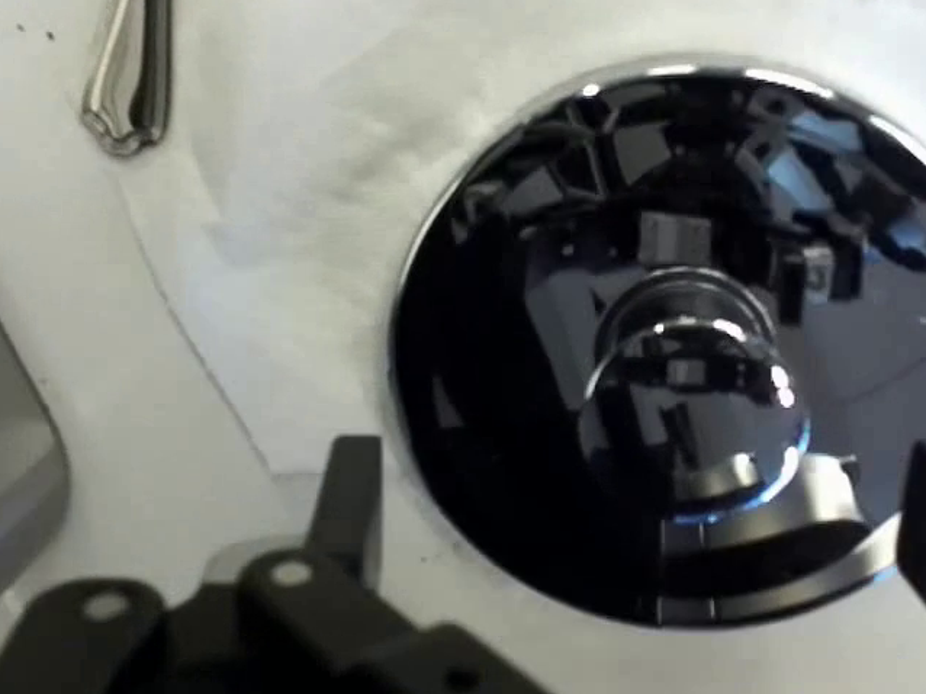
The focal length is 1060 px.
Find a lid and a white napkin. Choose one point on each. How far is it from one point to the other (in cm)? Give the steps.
Lid: at (520, 427), depth ≈ 24.2 cm
White napkin: at (317, 122), depth ≈ 23.4 cm
Gap across the image ≈ 8.1 cm
Depth gap = 24.2 - 23.4 = 0.8 cm
Distance = sqrt(gap across the image^2 + depth gap^2) = sqrt(8.1^2 + 0.8^2) = 8.1 cm
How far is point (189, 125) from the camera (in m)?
0.24
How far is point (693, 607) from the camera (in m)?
0.25
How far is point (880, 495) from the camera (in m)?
0.23
